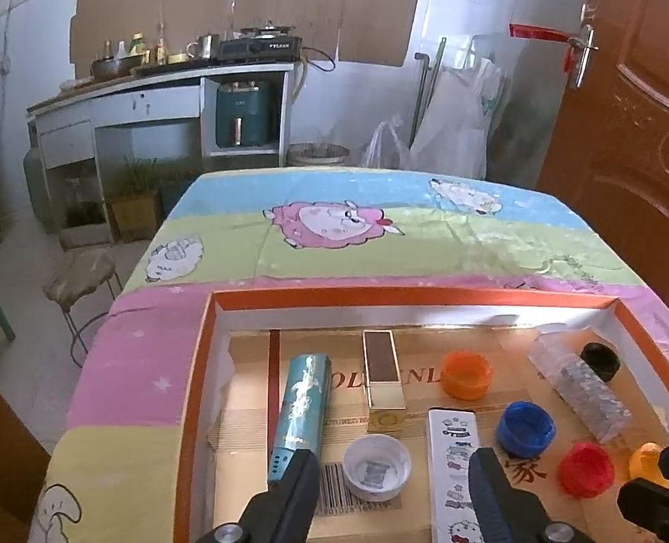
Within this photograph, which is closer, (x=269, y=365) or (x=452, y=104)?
(x=269, y=365)

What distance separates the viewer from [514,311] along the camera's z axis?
0.815 feet

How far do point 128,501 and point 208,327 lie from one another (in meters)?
0.102

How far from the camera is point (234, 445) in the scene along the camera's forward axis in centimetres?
16.8

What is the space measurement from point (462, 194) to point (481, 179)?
3.186 feet

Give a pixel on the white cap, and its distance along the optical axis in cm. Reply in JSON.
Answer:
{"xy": [377, 466], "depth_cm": 15.9}

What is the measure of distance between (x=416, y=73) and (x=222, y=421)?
1.988 meters

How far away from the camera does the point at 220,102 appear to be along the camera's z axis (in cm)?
146.8

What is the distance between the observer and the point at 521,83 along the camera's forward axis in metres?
1.378

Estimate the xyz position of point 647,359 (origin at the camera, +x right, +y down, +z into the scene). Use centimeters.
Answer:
(22.4, 5.2, 20.9)

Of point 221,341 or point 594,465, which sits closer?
point 594,465

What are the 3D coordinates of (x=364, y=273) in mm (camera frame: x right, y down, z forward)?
(23, 2, 308)

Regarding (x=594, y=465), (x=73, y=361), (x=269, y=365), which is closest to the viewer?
(x=594, y=465)

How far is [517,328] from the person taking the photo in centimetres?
25.3

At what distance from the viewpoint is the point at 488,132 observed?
1.428m

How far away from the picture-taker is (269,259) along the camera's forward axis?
0.320m

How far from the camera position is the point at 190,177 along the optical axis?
1649mm

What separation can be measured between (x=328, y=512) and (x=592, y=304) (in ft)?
0.798
